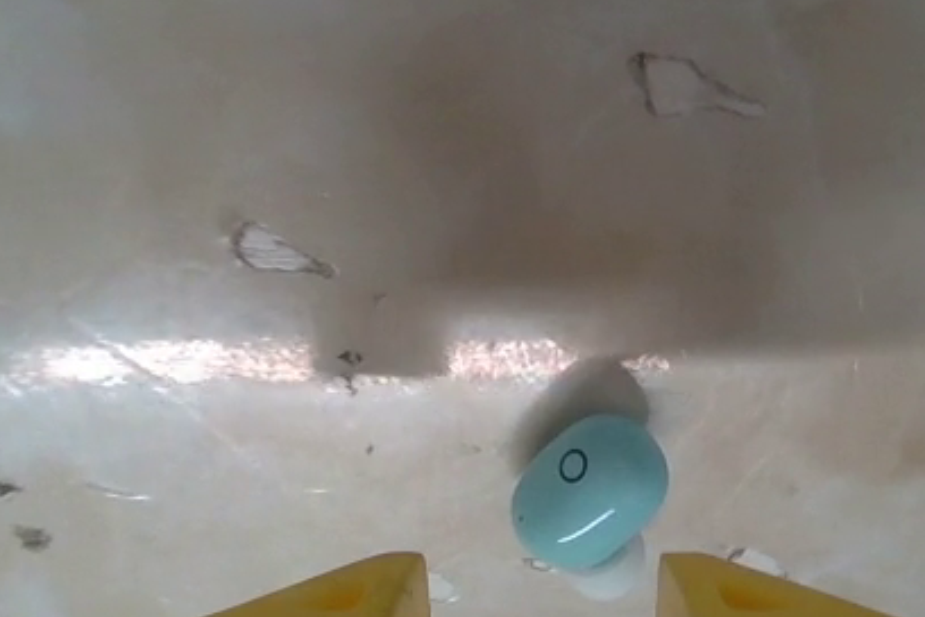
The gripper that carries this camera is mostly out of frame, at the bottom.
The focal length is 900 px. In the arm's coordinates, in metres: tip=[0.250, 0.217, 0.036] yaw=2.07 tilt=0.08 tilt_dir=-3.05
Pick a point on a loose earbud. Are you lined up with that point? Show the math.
Loose earbud: pixel (590, 493)
Spot straight below the gripper: (539, 475)
Offset right in the image ~ 0.006 m
Offset up in the image ~ 0.000 m
Image right, in the arm's axes = (cos(yaw), sin(yaw)) = (cos(2.07), sin(2.07)) = (-0.479, 0.878)
Image up, in the arm's axes = (-sin(yaw), cos(yaw)) = (-0.878, -0.479)
Move = offset right * image right + offset up * image up = 0.006 * (-0.479, 0.878) + 0.000 * (-0.878, -0.479) = (-0.003, 0.005) m
New position = tip + move = (0.250, 0.217) + (-0.003, 0.005) = (0.247, 0.222) m
Length of the move = sqrt((-0.003)**2 + 0.005**2) = 0.006 m
Lined up (within 0.02 m)? 0.006 < 0.02, so yes
